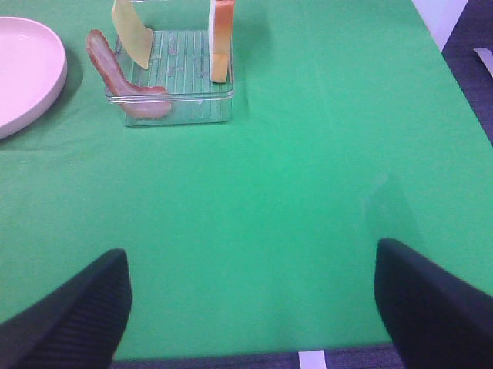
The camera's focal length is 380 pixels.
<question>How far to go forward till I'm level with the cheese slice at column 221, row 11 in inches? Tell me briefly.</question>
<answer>Around 12.5 in to go.</answer>
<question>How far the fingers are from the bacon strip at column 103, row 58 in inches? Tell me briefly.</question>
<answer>That's about 13.4 in.</answer>
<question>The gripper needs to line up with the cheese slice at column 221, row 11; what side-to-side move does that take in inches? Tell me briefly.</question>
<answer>Estimate: 0.7 in to the left.</answer>
